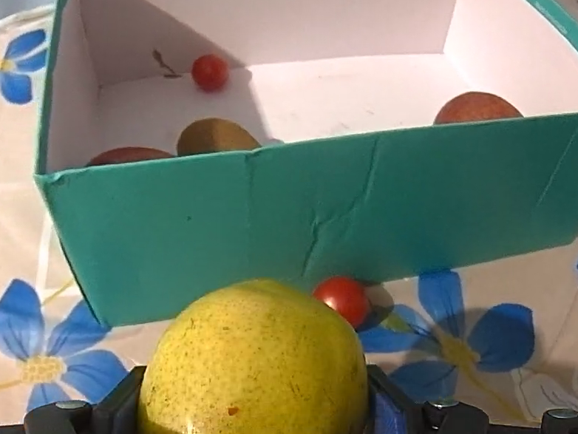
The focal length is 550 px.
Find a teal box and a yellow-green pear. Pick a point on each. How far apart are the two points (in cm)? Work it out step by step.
Teal box: at (327, 215), depth ≈ 22.9 cm
Yellow-green pear: at (253, 400), depth ≈ 10.6 cm
Gap in the image plane ≈ 5.3 cm
Depth gap = 22.9 − 10.6 = 12.3 cm
Total distance = √(gap in the image plane² + depth gap²) = √(5.3² + 12.3²) = 13.4 cm
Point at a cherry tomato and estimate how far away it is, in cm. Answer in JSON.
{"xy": [210, 72], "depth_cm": 37.0}
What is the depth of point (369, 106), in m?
0.37
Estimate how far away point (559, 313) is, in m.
0.27
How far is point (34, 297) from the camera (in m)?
0.28
